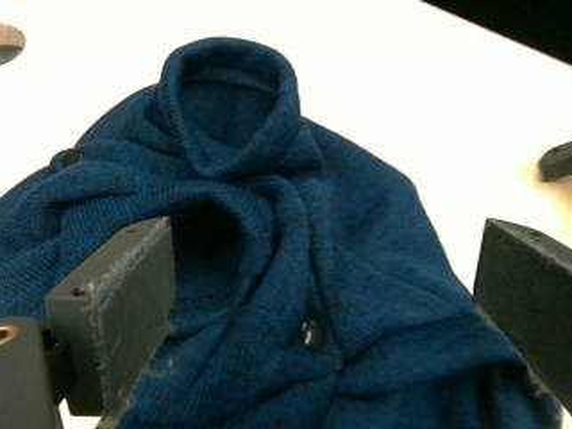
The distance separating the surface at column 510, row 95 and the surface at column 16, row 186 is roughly 32.6 centimeters.
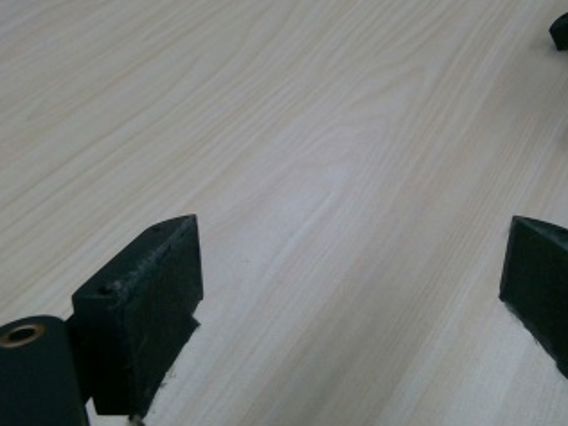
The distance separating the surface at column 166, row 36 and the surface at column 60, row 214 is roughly 16.1 centimeters.
